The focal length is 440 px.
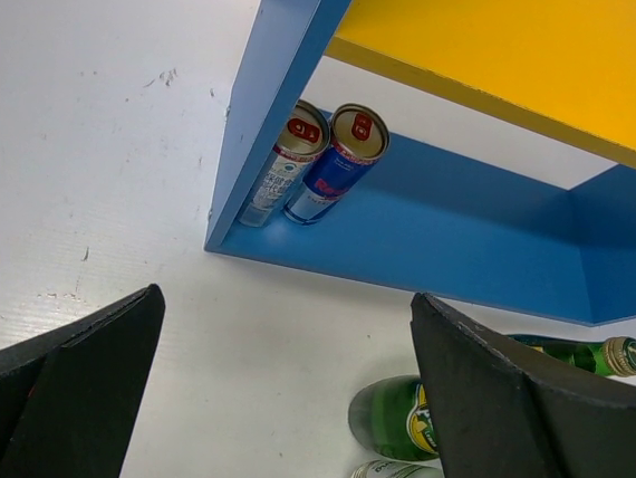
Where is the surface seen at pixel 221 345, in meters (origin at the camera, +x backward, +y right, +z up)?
(-0.389, -0.087, -0.096)

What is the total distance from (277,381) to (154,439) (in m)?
0.11

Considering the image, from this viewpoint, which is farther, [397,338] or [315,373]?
[397,338]

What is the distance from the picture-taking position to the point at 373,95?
1.888ft

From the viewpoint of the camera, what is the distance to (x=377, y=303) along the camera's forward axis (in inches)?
18.39

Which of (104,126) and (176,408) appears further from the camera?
(104,126)

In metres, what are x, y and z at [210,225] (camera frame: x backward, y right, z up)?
(-0.405, -0.101, 0.013)

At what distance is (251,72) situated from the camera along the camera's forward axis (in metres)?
0.34

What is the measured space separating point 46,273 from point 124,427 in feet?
0.97

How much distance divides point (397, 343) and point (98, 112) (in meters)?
0.38

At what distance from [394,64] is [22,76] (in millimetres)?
386

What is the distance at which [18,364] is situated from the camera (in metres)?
0.08

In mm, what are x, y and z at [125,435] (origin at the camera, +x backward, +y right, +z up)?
(-117, -53, -54)

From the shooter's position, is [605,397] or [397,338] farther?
[397,338]

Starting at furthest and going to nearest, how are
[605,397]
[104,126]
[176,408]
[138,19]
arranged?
[138,19] > [104,126] > [176,408] > [605,397]

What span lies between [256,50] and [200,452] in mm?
327

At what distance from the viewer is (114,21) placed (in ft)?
1.53

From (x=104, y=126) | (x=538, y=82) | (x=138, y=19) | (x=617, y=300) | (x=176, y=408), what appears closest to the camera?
(x=538, y=82)

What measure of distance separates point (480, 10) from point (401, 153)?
0.32m

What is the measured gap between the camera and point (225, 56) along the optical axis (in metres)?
0.51

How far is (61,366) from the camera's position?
0.09 meters

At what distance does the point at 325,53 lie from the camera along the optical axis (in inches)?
7.72

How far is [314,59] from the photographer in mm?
197
